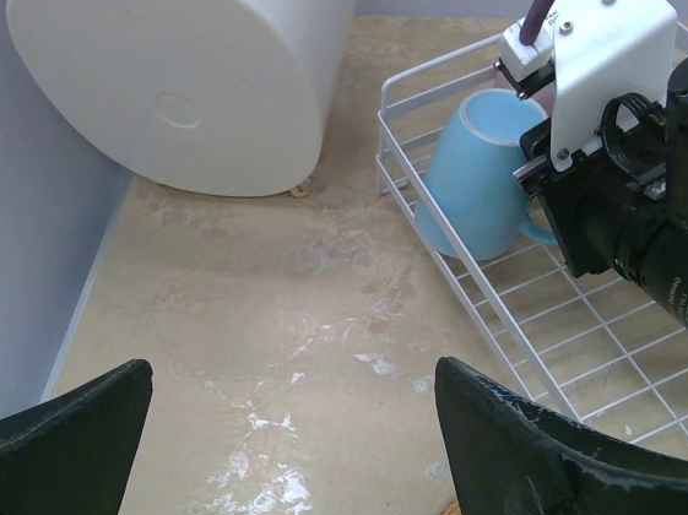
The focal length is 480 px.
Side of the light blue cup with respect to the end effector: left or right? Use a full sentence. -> The side of the gripper that the light blue cup is on is the right.
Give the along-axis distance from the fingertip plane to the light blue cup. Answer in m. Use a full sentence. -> The remaining forward travel before the fingers are even with the light blue cup is 0.192 meters.
